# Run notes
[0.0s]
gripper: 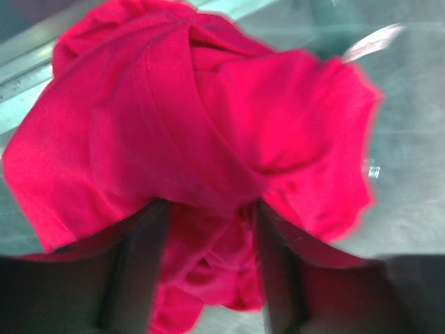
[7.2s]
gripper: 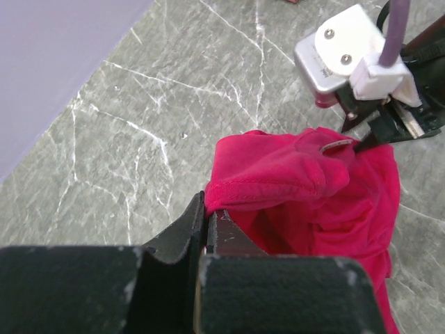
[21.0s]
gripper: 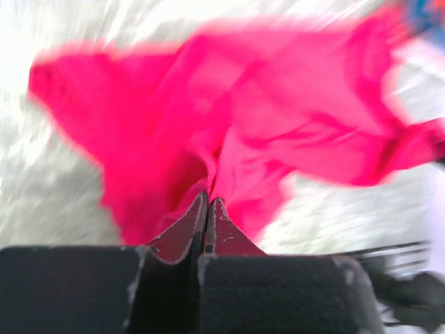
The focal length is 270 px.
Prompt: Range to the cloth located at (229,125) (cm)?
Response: 30.7 cm

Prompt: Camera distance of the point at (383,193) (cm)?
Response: 52.4 cm

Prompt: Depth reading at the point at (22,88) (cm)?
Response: 21.0 cm

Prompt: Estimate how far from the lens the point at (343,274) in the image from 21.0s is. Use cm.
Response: 3.2 cm

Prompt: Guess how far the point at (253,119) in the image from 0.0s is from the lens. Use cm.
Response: 12.3 cm

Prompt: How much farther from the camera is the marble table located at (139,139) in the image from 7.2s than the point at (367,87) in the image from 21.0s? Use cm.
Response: 6.9 cm

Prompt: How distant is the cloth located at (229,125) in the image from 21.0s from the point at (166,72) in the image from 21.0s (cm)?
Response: 8.9 cm

